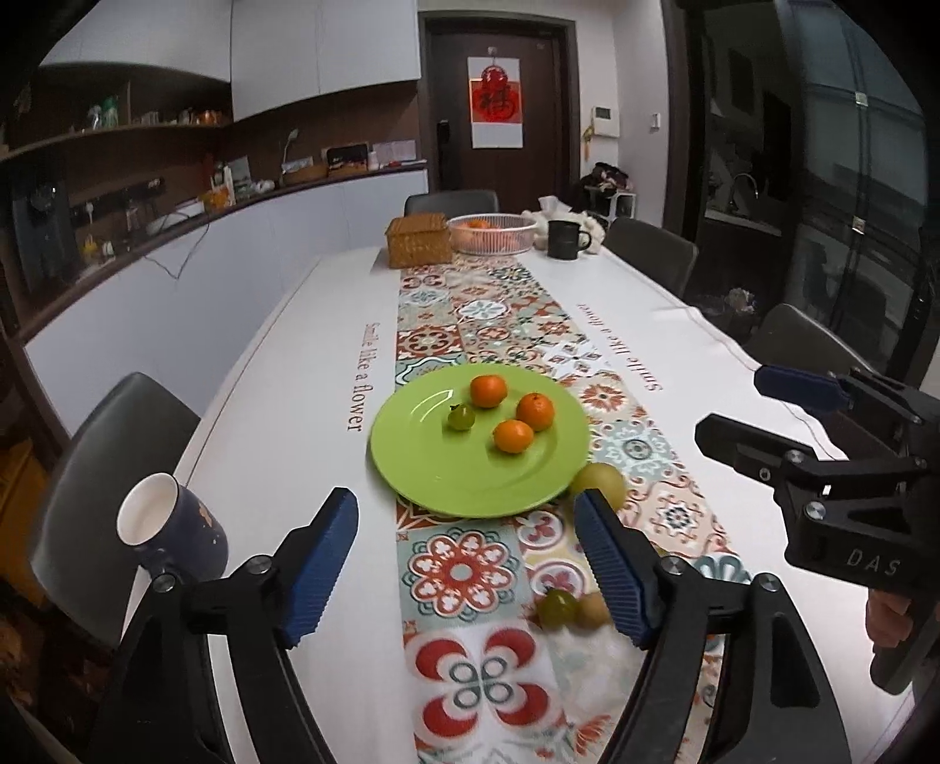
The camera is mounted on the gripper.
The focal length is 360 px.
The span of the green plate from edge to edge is 0.215 m.
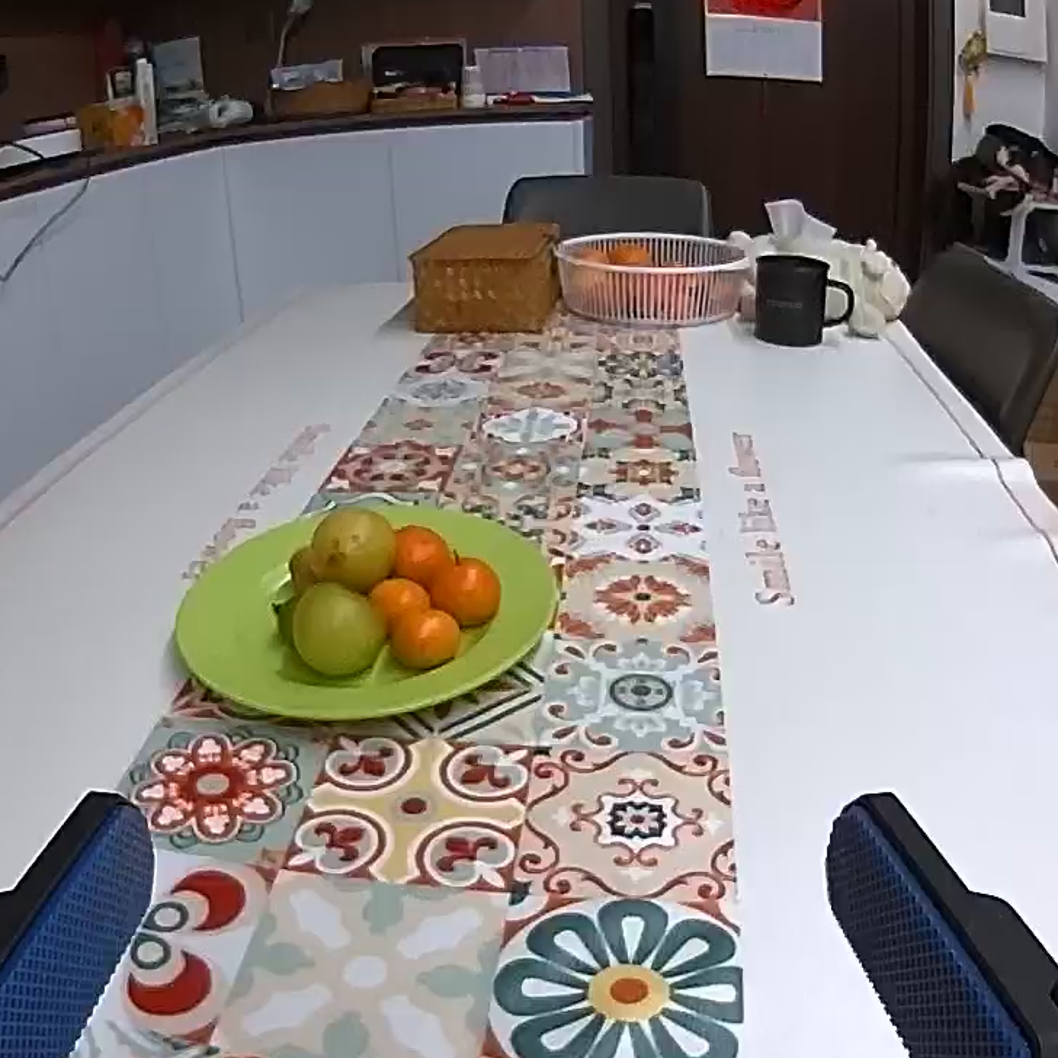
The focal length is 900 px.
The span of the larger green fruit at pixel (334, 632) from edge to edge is 0.051 m.
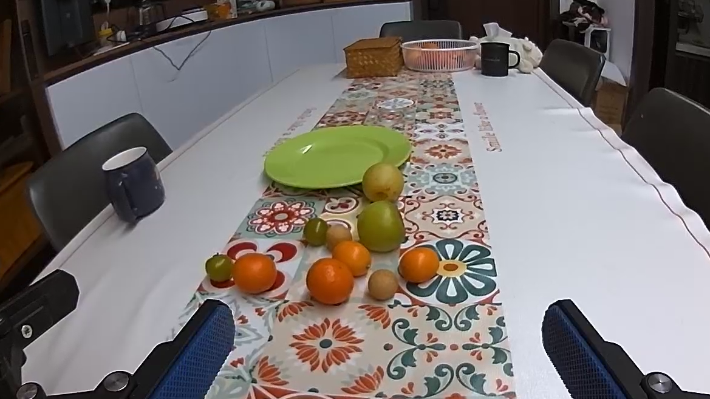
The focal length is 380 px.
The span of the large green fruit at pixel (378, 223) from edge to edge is 0.044 m.
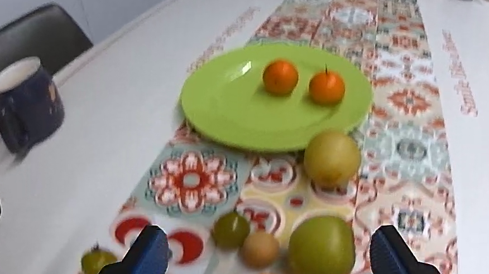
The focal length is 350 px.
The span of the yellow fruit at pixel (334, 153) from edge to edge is 0.048 m.
